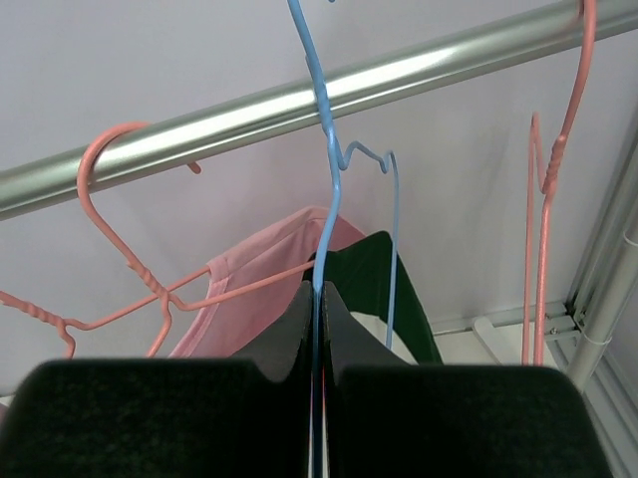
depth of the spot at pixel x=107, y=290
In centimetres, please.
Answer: Somewhere near 60.4 centimetres.
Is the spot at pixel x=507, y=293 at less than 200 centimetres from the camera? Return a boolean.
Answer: true
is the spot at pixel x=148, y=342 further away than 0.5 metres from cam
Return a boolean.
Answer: true
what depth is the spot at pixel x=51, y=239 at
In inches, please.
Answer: It's roughly 20.7 inches from the lens.
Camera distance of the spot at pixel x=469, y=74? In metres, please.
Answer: 0.168 metres, roughly.
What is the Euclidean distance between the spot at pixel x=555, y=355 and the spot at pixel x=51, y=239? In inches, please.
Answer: Looks like 30.8 inches.
